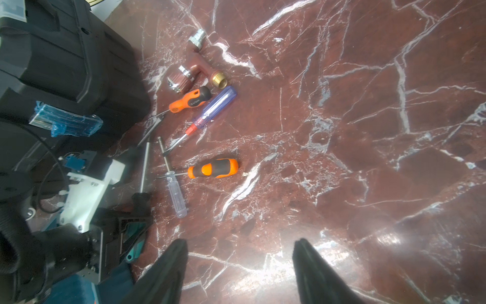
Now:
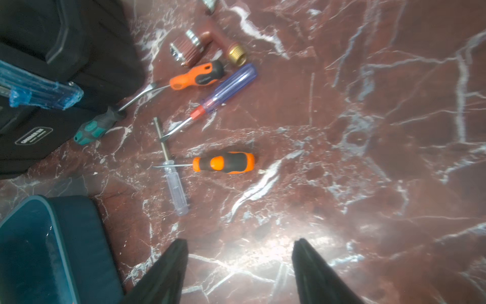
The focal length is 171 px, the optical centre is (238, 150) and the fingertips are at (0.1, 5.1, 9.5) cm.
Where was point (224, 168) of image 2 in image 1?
[212, 173]
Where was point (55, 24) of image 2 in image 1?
[83, 75]
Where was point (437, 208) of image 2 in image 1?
[394, 192]
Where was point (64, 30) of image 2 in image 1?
[89, 77]
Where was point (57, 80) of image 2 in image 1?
[84, 114]
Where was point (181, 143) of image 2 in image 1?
[180, 156]
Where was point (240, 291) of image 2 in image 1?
[232, 283]
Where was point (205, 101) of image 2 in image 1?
[196, 119]
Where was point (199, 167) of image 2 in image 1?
[193, 174]
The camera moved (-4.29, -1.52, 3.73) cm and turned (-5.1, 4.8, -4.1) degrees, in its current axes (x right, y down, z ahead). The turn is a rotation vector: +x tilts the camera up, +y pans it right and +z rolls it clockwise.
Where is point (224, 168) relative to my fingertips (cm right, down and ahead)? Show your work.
In image 1: (212, 173)
Lens distortion: small
Corrected for the turn = (212, 173) rotated by (5.1, -4.8, 4.1) degrees = (196, 155)
Shift in x = 196 − 224 = -28 px
Pixels from centre = 196 − 238 = -42 px
Depth = (focal length × move right − pixels from centre × move ahead) ÷ shift = (171 × (-4.29) − (-42) × 3.73) ÷ (-28) = (-733.59 − (-156.66)) ÷ (-28) = -576.93 ÷ (-28) = 20.6 cm
Right of the camera ≈ -1.7 cm
Down from the camera ≈ 2.0 cm
From the fingertips = (right, down, depth) − fingertips = (-1.7, 2.0, 20.6) − (0.1, 5.1, 9.5) = (-1.8, -3.1, 11.1) cm
Between the fingers? no
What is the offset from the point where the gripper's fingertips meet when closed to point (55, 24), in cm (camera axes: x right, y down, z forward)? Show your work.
In image 1: (83, 75)
Lens distortion: small, but non-square pixels can throw off triangulation
Estimated depth ≈ 17.0 cm
Right of the camera ≈ -18.4 cm
Down from the camera ≈ -11.7 cm
From the fingertips = (right, down, depth) − fingertips = (-18.4, -11.7, 17.0) − (0.1, 5.1, 9.5) = (-18.5, -16.8, 7.5) cm
Between the fingers? no
